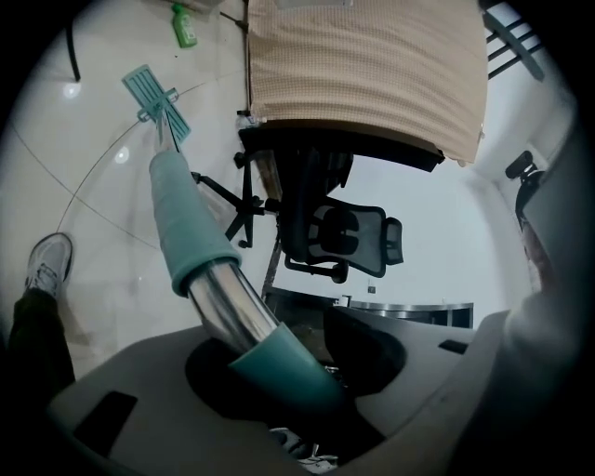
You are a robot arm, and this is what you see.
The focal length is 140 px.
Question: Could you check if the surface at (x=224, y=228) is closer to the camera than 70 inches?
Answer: Yes

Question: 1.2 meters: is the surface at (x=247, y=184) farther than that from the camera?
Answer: No

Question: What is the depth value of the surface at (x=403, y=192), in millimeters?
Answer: 1918 millimeters

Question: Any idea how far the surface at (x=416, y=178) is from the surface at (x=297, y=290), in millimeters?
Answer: 2787 millimeters

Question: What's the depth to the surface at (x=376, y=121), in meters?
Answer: 0.644 meters

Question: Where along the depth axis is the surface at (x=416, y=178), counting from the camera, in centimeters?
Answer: 199.4 centimeters

